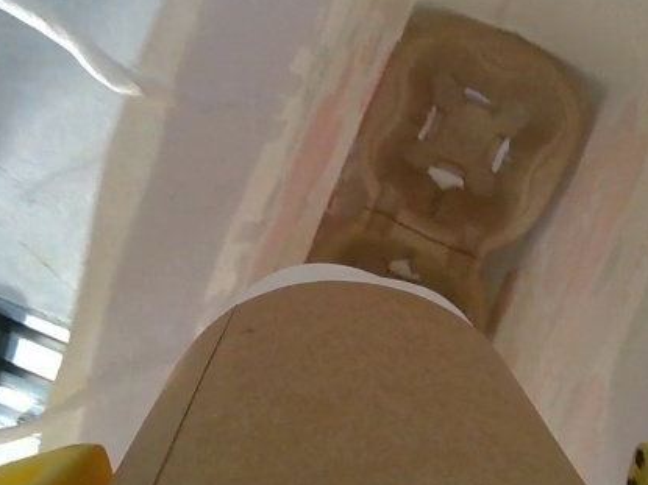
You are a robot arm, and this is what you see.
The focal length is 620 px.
Query: i need the depth for pixel x=498, y=306
Measure in cm. Just the number.
Result: 33.8
Query: i need the depth for the coffee near x=352, y=445
Measure in cm. Just the number.
Result: 6.7
Query: i need the depth for the cup carrier near x=469, y=158
Measure in cm. Just the number.
Result: 35.4
Query: i need the depth for the bag near x=284, y=102
Measure in cm. Just the number.
Result: 16.1
Query: i need the depth for pixel x=458, y=175
Measure in cm. Just the number.
Result: 35.5
